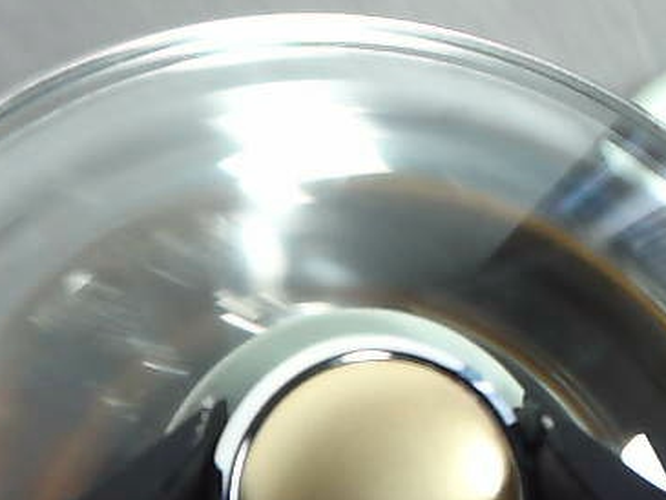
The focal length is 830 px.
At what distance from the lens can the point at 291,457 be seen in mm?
106

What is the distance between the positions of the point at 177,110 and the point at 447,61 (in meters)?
0.06

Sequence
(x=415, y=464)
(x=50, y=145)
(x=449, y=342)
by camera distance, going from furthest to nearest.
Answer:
(x=50, y=145)
(x=449, y=342)
(x=415, y=464)

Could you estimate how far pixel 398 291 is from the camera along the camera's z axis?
7.22 inches

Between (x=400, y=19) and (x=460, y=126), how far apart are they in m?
0.28

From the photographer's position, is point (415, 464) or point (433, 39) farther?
point (433, 39)

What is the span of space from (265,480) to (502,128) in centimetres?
10.3

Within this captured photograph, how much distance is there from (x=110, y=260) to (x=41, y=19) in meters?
0.30

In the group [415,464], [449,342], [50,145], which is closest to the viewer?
[415,464]

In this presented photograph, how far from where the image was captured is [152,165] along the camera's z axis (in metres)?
0.18

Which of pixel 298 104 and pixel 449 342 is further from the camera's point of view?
pixel 298 104

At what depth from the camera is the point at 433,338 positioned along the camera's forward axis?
0.15 m

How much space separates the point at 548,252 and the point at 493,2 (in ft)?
0.99

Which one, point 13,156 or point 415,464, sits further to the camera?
point 13,156

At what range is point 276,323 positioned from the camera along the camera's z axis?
18.3cm

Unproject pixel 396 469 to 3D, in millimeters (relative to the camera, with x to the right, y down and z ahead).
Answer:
(8, 28, 105)

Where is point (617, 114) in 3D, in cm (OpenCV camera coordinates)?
(6.2, -2.9, 17.7)

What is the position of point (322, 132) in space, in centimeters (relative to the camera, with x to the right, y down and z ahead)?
(-0.2, -2.6, 18.0)

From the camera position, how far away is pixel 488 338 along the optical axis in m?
0.18

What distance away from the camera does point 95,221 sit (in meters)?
0.18

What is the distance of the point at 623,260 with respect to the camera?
0.571 ft

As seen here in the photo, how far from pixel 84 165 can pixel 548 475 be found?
0.379 ft

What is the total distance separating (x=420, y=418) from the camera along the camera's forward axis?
0.349ft
